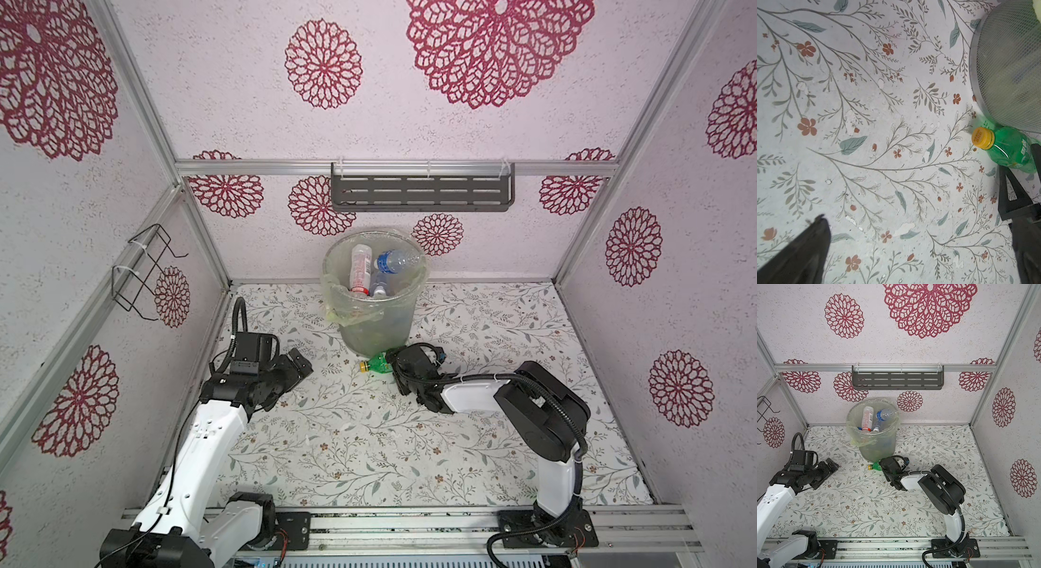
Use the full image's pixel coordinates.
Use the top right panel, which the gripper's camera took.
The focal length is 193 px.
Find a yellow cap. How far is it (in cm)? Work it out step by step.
Position in the image: (983, 138)
Endpoints: (972, 133), (993, 142)
Apparent size = √((993 − 972)² + (142 − 133)²) = 23 px
Physical size ≈ 3.3 cm
Distance = focal length × physical size / apparent size = 193 × 3.3 / 23 = 27.7 cm
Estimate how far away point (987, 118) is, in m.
0.337
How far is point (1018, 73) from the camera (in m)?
0.243
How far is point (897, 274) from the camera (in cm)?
26.4
